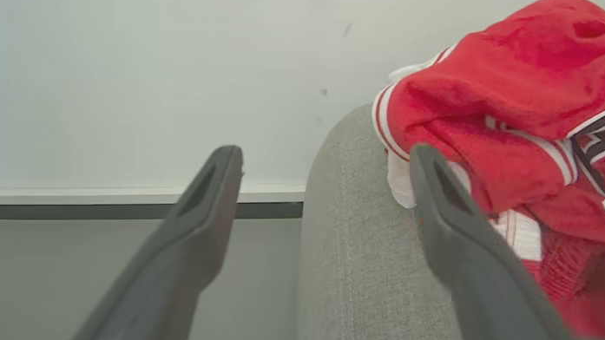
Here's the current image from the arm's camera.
In terms of distance to the camera, between the spot at x=243, y=66 and the spot at x=421, y=98 the larger belongs to the spot at x=243, y=66.
The depth of the spot at x=221, y=16 is 51.2 centimeters.
The front-to-back separation from the spot at x=159, y=299 back to the spot at x=92, y=133 is 57.4 centimeters.
Measured in 3D, the distance from the spot at x=492, y=62 to the spot at x=277, y=28 is 35.6 centimeters.
Going straight from the spot at x=243, y=66 to the spot at x=221, y=16 covers 6.8 centimeters.
The camera is separated from the spot at x=492, y=62 by 20.6 centimeters.
In this image, the depth of the spot at x=277, y=28 is roughly 51.5 centimeters.
The real-world distance between the spot at x=421, y=98 and the spot at x=159, y=299 is approximately 16.2 centimeters.
